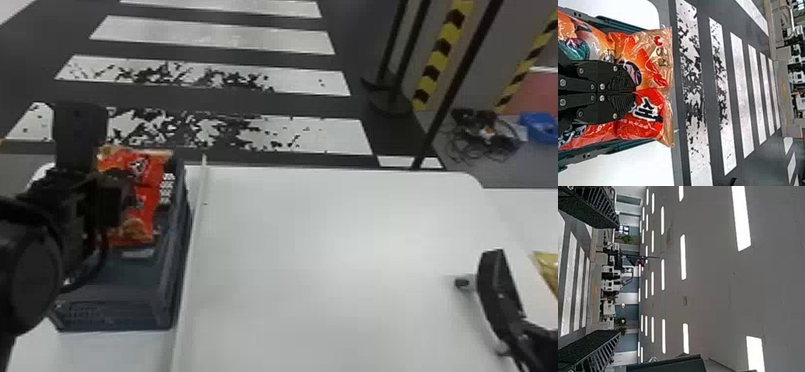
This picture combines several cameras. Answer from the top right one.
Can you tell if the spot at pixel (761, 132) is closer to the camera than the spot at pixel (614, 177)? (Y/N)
N
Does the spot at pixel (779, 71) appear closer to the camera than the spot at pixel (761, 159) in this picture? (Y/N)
N
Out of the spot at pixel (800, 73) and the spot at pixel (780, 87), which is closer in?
spot at pixel (780, 87)
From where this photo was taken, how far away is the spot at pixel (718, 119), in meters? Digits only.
2.30
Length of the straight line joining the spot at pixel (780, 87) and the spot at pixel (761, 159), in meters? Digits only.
3.37
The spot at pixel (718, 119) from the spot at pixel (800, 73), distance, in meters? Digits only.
7.07
